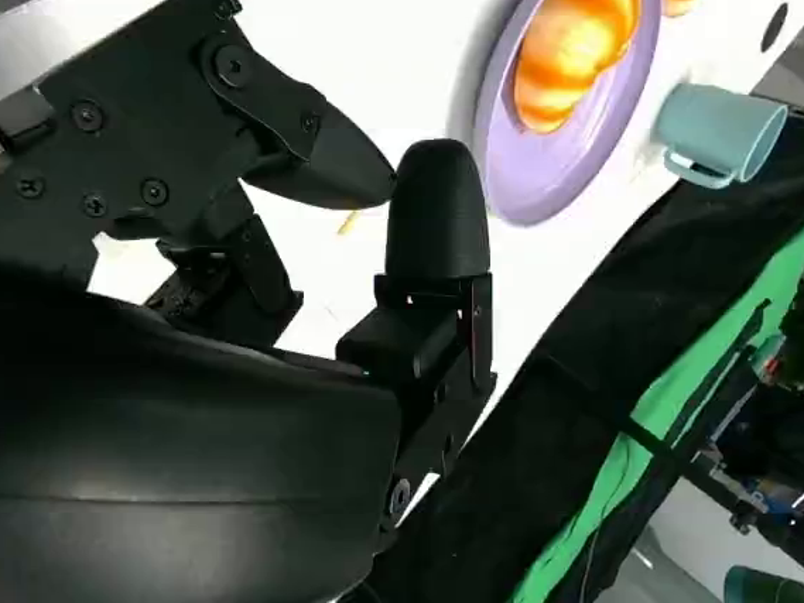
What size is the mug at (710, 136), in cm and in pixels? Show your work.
Physical size ~ 11.3 cm
Edges: (656, 123), (771, 152)
Apparent size = sqrt((771 - 656)**2 + (152 - 123)**2) = 119 px
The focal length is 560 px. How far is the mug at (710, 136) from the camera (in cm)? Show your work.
Distance = focal length * physical size / apparent size = 560 * 11.3 / 119 = 53.2 cm
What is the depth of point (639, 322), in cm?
88.5
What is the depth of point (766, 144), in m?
0.524
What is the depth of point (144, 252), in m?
0.234
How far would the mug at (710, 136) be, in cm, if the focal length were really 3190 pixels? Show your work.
Distance = focal length * physical size / apparent size = 3190 * 11.3 / 119 = 302.9 cm
